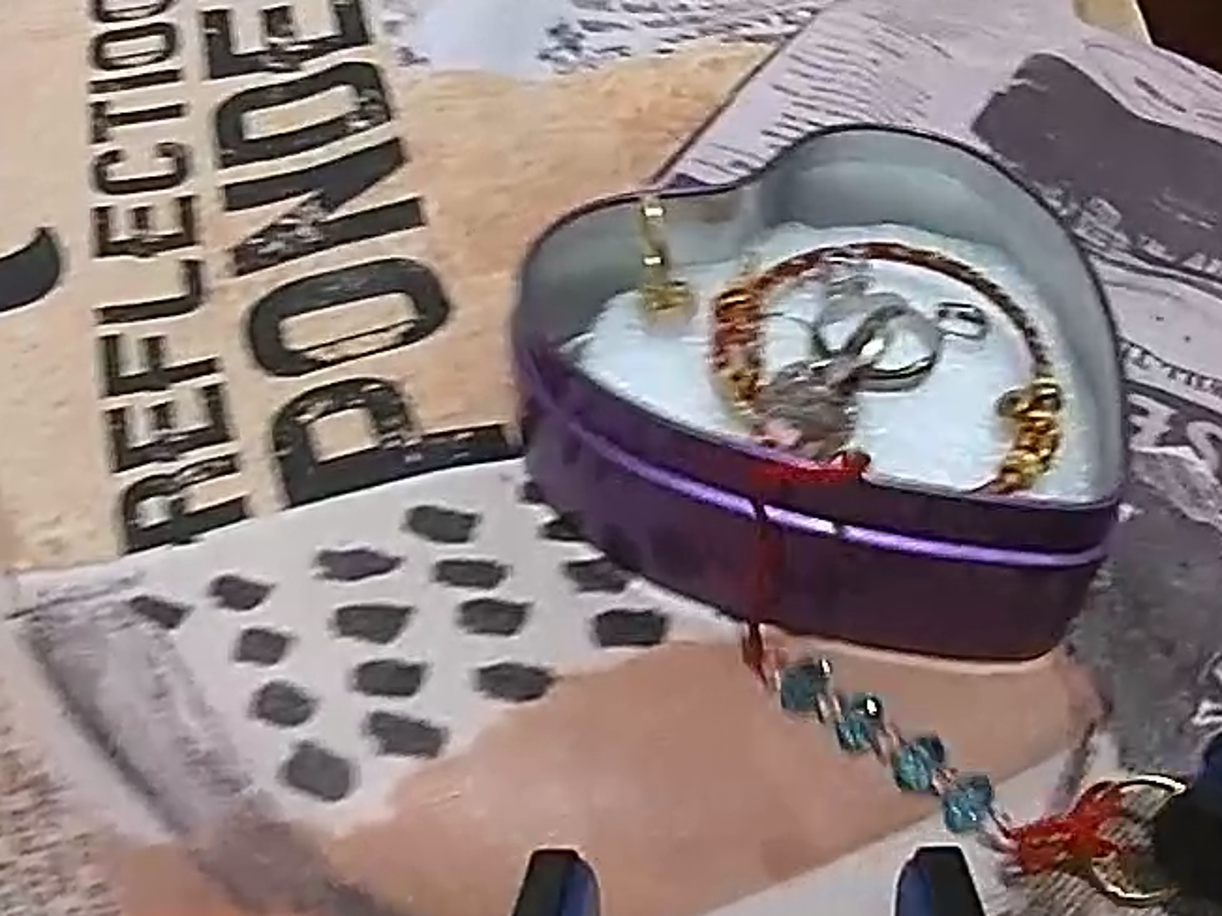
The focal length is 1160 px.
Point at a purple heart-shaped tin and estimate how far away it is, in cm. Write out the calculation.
Location: (847, 552)
Edges: (512, 341), (1124, 421)
Size in pixels = √((1124 - 512)² + (421 - 341)²) = 617 px
True size ≈ 9.3 cm
Depth = focal length × true size / size in pixels = 1160 × 9.3 / 617 = 17.5 cm
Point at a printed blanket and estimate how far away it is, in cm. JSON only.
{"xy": [2, 515], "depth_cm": 16.4}
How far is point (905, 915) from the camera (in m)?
0.120
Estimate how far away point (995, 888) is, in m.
0.161
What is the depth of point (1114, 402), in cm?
17.0
